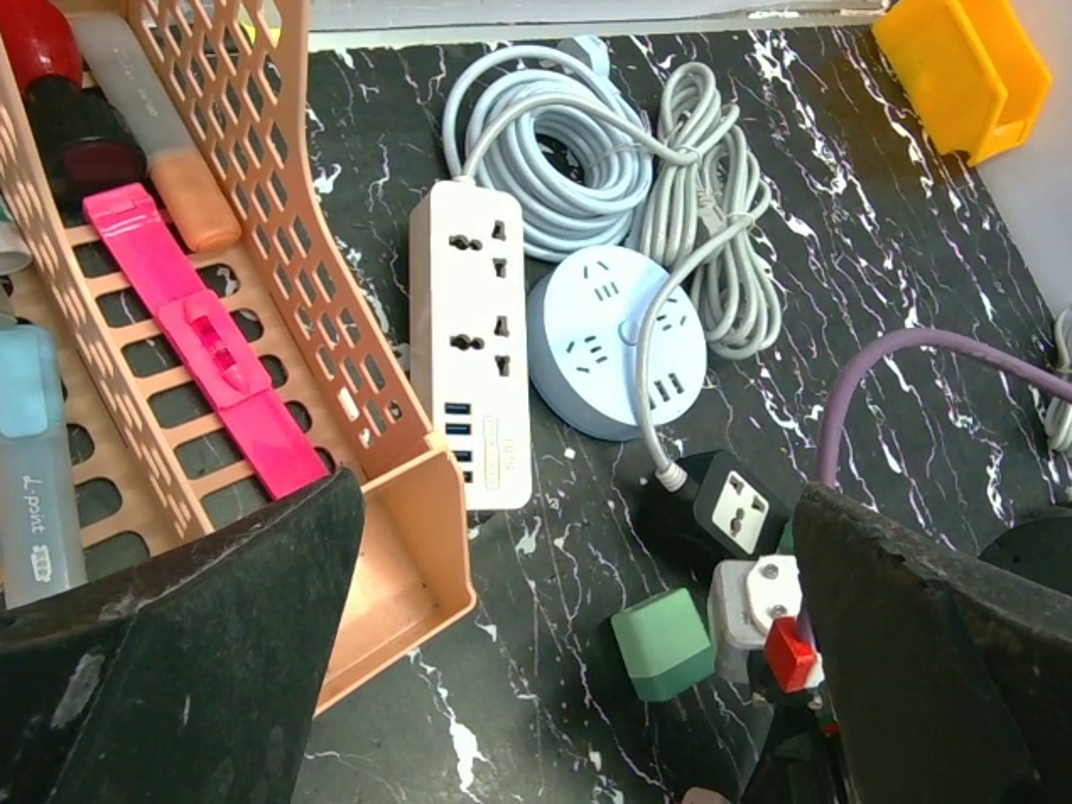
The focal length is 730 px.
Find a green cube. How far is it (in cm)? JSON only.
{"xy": [667, 652], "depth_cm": 36.2}
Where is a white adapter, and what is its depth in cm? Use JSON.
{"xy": [463, 237], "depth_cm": 35.3}
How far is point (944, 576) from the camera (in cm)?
9.2
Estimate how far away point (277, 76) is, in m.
0.261
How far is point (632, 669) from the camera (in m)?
0.368
